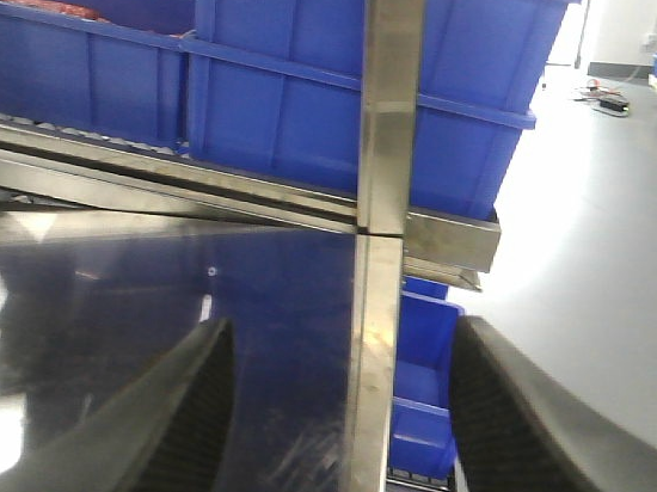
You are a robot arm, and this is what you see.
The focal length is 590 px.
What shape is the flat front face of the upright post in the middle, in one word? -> Rectangular
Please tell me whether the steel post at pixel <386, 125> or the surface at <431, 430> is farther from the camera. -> surface at <431, 430>
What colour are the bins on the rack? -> The bins are blue.
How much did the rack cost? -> I can't tell from the photo what the rack cost.
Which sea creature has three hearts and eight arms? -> An octopus
